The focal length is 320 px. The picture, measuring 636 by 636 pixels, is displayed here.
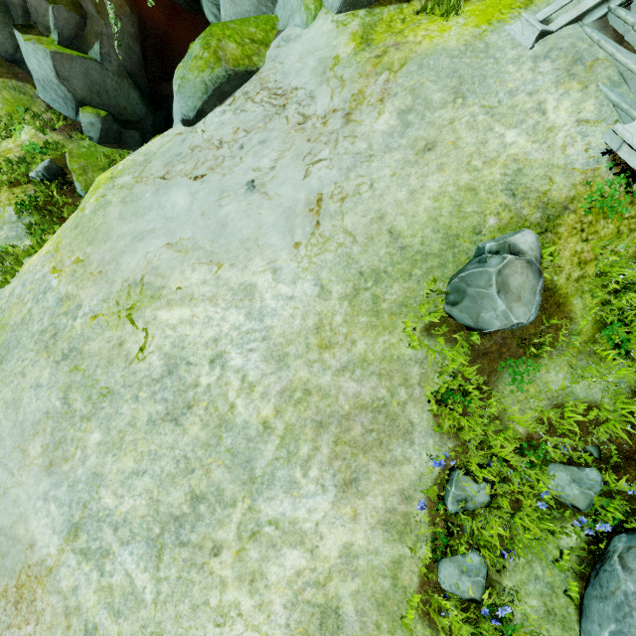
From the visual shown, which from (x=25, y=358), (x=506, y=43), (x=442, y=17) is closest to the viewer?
(x=506, y=43)

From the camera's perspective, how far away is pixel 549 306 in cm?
462

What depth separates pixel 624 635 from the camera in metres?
3.19

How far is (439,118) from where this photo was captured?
194 inches

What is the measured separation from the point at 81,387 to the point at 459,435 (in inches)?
248

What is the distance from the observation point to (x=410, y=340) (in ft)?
15.5

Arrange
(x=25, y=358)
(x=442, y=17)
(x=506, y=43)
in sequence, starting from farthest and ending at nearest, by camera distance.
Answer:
(x=25, y=358), (x=442, y=17), (x=506, y=43)

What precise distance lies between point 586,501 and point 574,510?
0.99 ft

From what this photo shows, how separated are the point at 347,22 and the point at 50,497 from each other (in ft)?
32.6

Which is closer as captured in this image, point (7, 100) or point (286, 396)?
point (286, 396)

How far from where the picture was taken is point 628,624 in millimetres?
3168

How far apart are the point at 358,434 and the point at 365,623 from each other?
236cm

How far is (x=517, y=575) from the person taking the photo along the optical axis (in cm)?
433

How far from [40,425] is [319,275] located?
18.4ft

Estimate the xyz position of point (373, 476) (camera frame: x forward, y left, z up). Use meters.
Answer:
(4.77, -0.83, -2.38)

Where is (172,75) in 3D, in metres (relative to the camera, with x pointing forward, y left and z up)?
(14.22, 6.51, 10.86)

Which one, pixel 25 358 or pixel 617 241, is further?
pixel 25 358

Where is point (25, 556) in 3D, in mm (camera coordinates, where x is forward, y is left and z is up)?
(5246, 4828, -3943)

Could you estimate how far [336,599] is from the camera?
4324mm

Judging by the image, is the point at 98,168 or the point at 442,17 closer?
the point at 442,17

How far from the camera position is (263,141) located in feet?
19.4

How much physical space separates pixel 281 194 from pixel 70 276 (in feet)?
16.0

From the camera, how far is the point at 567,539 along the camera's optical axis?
4367 mm
